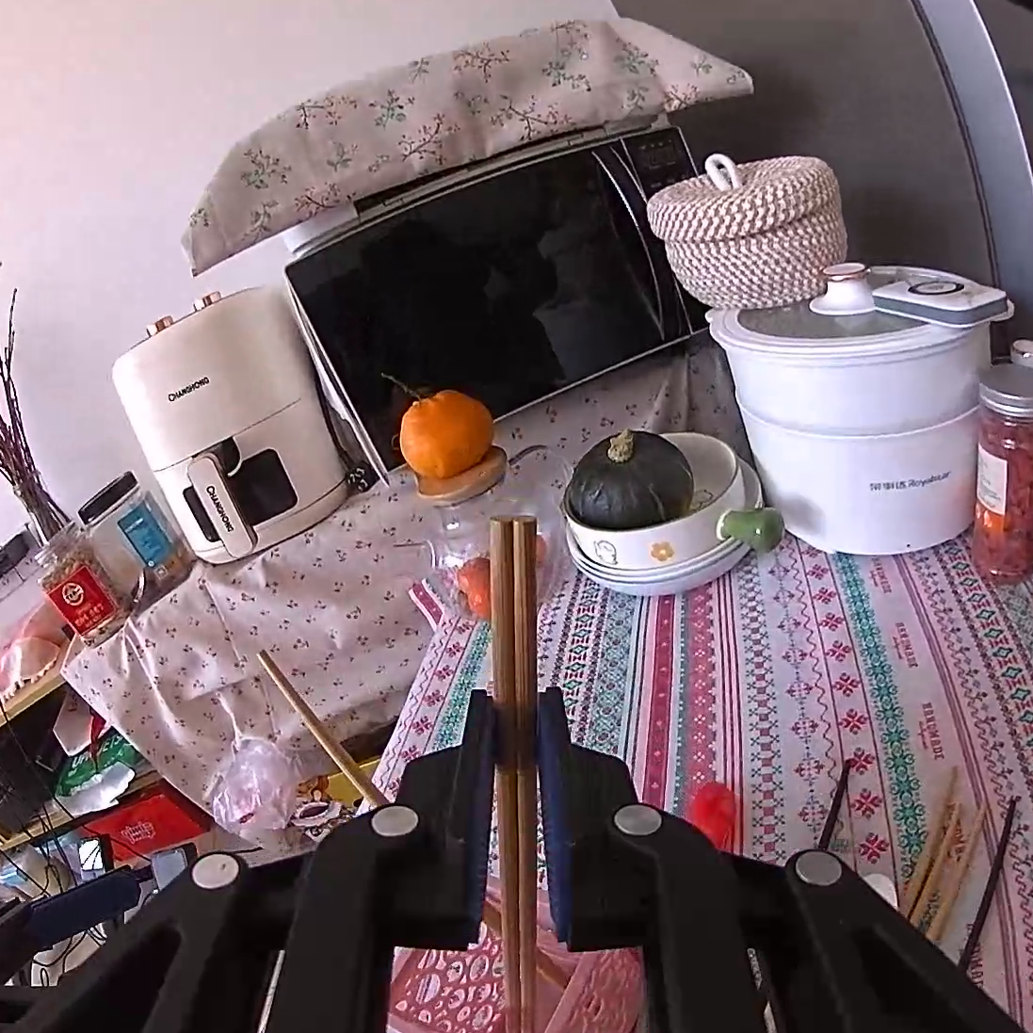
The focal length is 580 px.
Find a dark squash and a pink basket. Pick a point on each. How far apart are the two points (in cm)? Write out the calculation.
Dark squash: at (634, 477), depth ~ 43.5 cm
Pink basket: at (445, 996), depth ~ 19.9 cm
Gap across the image ~ 28.1 cm
Depth gap = 43.5 - 19.9 = 23.6 cm
Distance = sqrt(gap across the image**2 + depth gap**2) = sqrt(28.1**2 + 23.6**2) = 36.7 cm
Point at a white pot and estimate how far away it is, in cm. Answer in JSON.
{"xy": [875, 494], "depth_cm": 34.8}
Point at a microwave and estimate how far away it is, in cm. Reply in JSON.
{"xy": [514, 278], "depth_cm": 53.3}
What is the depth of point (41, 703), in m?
0.752
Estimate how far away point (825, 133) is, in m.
0.467
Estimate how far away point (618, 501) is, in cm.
43.5
